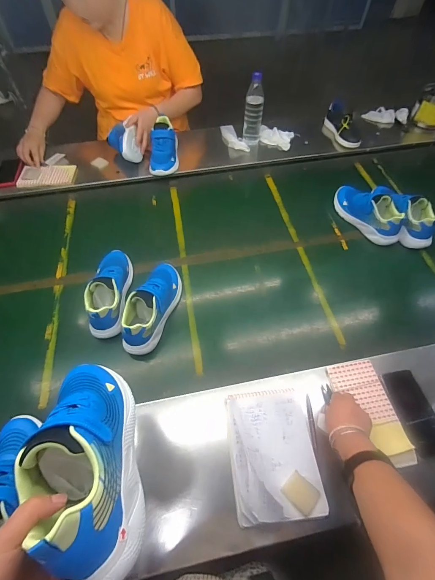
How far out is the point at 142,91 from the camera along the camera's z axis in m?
1.050

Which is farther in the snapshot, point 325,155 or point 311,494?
point 325,155

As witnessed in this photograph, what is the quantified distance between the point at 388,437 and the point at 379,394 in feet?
0.259

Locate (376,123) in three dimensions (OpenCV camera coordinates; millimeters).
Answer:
(650, -680, 1199)

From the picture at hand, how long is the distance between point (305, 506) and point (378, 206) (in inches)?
30.58

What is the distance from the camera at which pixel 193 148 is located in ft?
4.140

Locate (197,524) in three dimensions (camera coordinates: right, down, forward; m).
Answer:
(-0.035, 0.403, 0.504)

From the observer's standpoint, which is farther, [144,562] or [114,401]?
[144,562]

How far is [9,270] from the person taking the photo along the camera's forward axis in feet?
4.235

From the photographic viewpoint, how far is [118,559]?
25.7 centimetres

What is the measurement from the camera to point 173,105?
110.6cm

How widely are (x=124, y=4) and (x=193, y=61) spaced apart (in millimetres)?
256

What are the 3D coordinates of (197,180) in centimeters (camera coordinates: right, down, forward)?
(-7.2, -38.6, 104.0)

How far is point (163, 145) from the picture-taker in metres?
0.995

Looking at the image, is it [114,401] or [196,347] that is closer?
[114,401]

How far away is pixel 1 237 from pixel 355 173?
4.643ft

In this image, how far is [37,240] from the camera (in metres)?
1.342

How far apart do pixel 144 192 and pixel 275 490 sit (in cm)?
88.4

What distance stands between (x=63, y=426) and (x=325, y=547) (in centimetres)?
59.0

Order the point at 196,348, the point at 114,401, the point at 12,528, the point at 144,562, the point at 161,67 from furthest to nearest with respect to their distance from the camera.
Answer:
1. the point at 161,67
2. the point at 196,348
3. the point at 144,562
4. the point at 114,401
5. the point at 12,528

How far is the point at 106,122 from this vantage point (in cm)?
119.3

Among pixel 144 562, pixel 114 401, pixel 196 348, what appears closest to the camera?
pixel 114 401

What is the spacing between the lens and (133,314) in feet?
2.329
